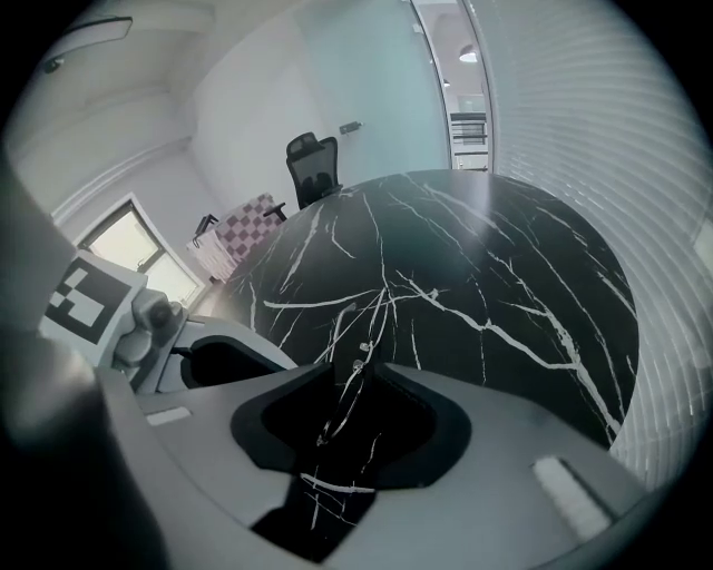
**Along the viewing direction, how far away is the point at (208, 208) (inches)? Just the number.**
80

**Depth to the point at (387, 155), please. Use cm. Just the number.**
133

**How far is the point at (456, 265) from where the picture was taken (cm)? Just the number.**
19

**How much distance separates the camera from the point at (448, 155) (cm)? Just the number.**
121

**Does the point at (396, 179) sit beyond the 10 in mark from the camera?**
yes

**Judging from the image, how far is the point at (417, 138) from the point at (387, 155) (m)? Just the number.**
0.31

